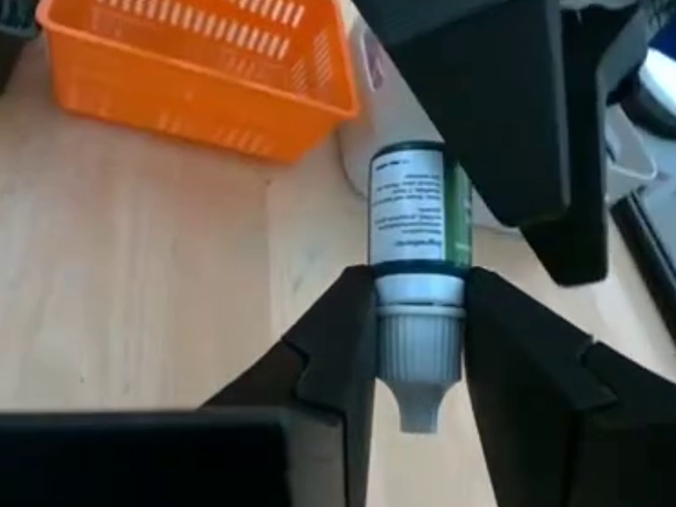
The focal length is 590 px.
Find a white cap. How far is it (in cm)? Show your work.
Position in the image: (421, 341)
Edges: (418, 433), (422, 305)
Span in pixels = √((422 - 418)² + (433 - 305)²) = 128 px
Physical span ≈ 2.2 cm
Distance from the camera = focal length × physical span / span in pixels = 590 × 2.2 / 128 = 10.1 cm
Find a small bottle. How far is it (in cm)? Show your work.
Position in the image: (418, 188)
Edges: (419, 141), (419, 433)
Span in pixels = 433 - 141 = 292 px
Physical span ≈ 5.0 cm
Distance from the camera = focal length × physical span / span in pixels = 590 × 5.0 / 292 = 10.1 cm
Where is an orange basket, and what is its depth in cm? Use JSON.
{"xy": [199, 48], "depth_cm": 36.1}
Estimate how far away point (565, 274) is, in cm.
12.9
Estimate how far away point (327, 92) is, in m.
0.333
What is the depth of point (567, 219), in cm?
13.1
